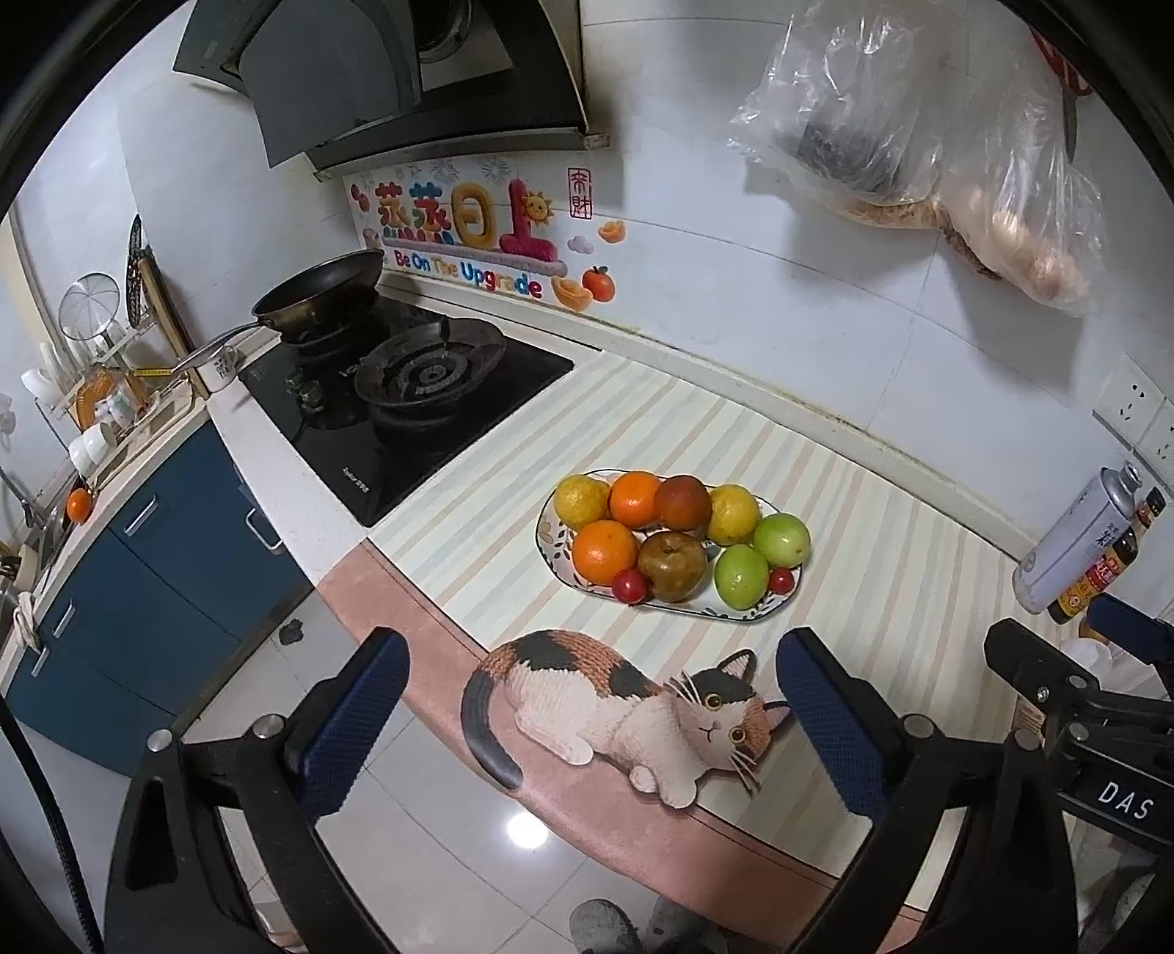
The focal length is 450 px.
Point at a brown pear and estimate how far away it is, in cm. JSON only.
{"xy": [671, 565], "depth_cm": 38.6}
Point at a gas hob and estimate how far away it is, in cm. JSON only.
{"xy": [410, 397], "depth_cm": 62.8}
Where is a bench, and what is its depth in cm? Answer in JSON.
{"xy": [844, 514], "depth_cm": 49.5}
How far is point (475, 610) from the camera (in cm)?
43.8
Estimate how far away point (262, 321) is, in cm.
65.7
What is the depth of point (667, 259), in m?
0.55
